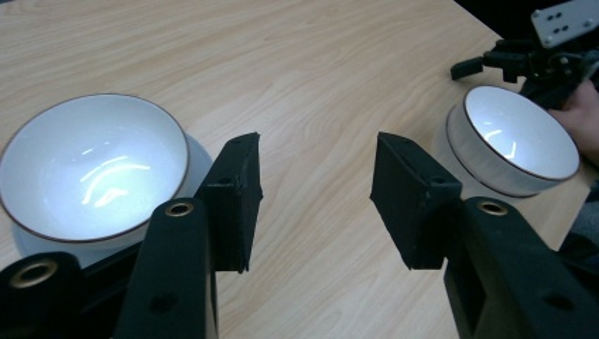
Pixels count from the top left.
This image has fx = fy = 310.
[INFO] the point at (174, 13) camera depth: 386 millimeters
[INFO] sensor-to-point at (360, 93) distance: 388 millimeters
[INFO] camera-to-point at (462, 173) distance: 292 millimeters
